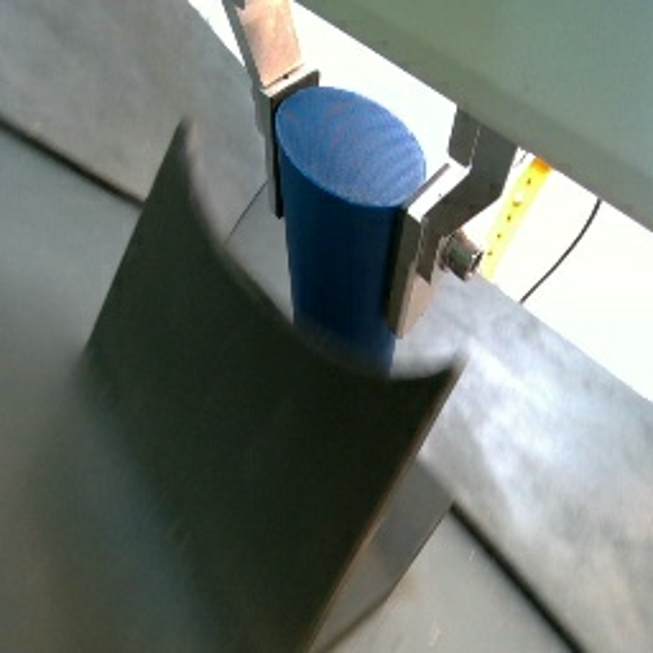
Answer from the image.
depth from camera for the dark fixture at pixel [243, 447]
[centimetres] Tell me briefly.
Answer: In camera coordinates, the dark fixture at pixel [243, 447] has a depth of 11.0 centimetres.
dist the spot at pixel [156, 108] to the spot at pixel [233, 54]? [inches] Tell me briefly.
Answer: From the spot at pixel [156, 108] to the spot at pixel [233, 54] it is 6.2 inches.
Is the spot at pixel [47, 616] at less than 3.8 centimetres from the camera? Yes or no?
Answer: no
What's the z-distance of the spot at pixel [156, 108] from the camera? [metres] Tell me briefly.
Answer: Seen from the camera, the spot at pixel [156, 108] lies at a depth of 0.387 metres.
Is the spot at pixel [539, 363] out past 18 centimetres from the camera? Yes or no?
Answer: yes
